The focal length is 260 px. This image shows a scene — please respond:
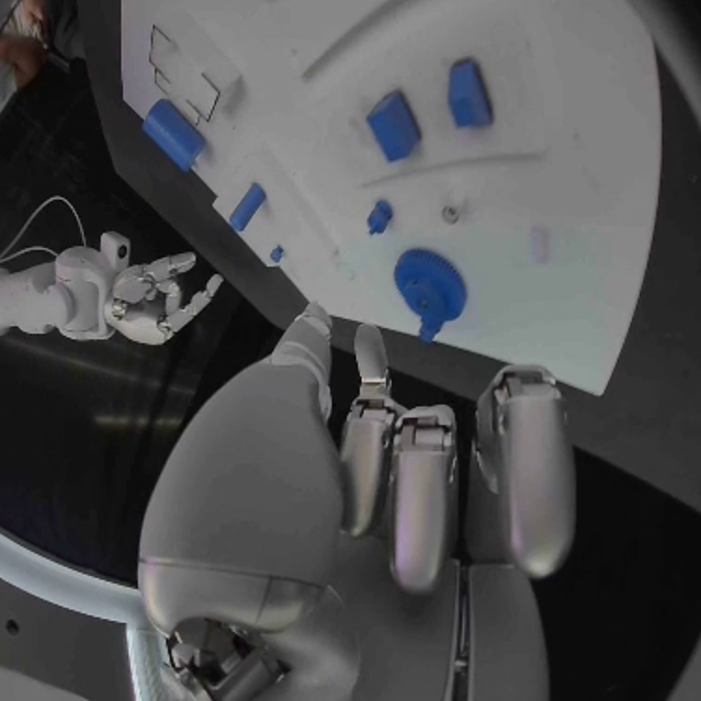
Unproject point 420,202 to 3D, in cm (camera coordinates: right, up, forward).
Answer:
(4.6, 7.7, 15.3)

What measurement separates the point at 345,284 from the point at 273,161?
150 mm

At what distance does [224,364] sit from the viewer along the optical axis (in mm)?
1289

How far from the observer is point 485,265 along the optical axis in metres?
0.159

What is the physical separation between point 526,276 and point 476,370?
5.98 inches

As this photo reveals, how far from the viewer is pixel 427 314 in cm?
21.3

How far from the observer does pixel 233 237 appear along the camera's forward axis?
0.382 meters

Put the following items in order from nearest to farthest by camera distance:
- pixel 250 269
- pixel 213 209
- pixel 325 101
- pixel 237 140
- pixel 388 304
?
pixel 325 101
pixel 237 140
pixel 388 304
pixel 213 209
pixel 250 269

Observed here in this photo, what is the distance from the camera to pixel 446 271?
0.176 meters

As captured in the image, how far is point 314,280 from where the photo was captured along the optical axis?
0.349 meters

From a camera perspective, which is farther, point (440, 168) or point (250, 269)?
point (250, 269)

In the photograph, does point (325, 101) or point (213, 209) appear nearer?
point (325, 101)

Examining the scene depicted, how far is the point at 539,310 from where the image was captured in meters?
0.152

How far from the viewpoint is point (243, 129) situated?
16.9 cm

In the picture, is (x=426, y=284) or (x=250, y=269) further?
(x=250, y=269)

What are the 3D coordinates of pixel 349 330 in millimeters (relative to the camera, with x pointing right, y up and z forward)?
(-1, 26, 423)

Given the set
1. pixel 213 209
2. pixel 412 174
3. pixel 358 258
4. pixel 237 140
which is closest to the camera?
pixel 412 174

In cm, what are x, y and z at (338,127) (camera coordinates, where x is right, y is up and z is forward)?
(-0.5, 10.3, 12.8)

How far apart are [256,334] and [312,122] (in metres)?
1.365

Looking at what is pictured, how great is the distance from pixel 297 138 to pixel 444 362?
0.845 feet

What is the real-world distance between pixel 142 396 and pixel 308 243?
1.091 m

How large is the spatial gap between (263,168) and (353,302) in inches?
7.22

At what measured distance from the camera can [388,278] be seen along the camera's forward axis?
0.249 meters
